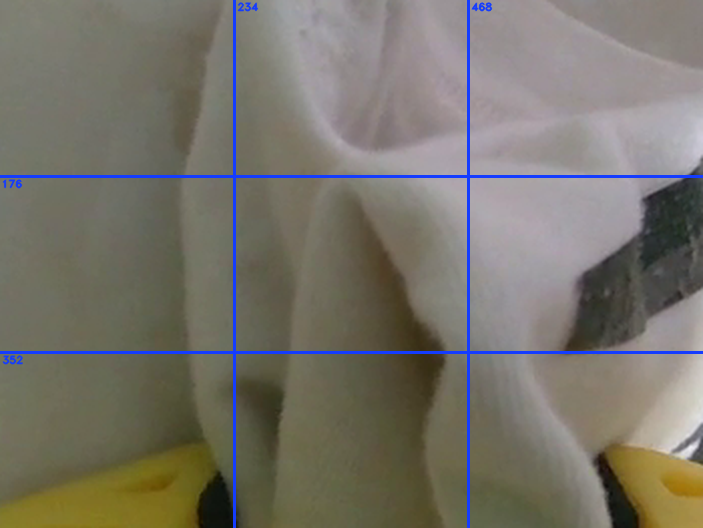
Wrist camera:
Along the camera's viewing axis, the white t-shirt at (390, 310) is 7 centimetres out.
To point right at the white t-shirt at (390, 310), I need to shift 0 centimetres to the left and 3 centimetres up.
